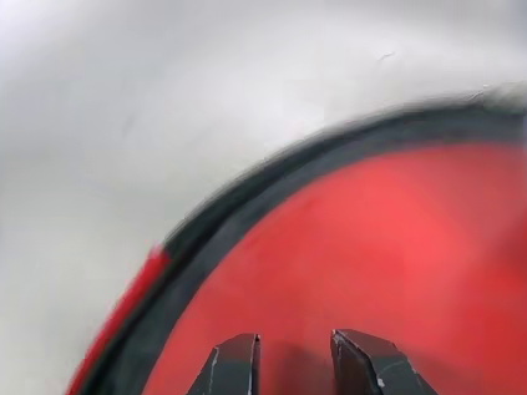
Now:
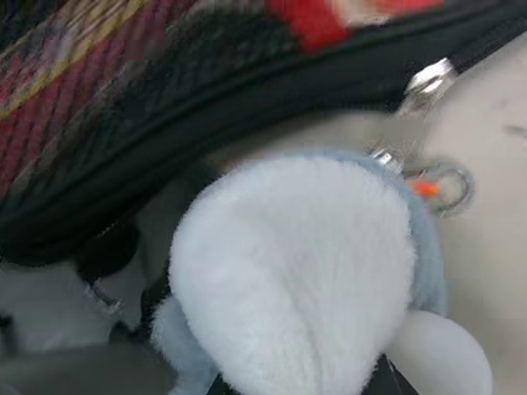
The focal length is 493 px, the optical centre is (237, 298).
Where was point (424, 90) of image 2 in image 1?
out of view
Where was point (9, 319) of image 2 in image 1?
out of view
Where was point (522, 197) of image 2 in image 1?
out of view
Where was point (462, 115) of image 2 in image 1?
out of view
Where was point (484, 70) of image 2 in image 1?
out of view
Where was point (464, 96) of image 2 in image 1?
out of view
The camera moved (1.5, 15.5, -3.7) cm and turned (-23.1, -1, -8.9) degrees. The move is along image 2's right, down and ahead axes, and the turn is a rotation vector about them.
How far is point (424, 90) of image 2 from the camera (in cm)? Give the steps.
In image 1: out of view, so can't triangulate
Estimated depth ~ 15.0 cm
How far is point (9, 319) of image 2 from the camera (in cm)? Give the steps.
In image 1: out of view, so can't triangulate
Estimated depth ~ 91.2 cm
